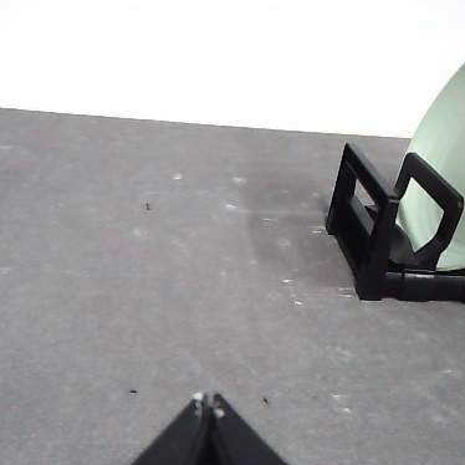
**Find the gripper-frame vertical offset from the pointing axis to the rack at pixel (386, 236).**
Shift 2.9 centimeters down.

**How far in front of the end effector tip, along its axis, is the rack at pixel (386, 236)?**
The rack at pixel (386, 236) is 28.9 centimeters ahead.

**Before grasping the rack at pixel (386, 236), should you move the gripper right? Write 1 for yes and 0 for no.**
1

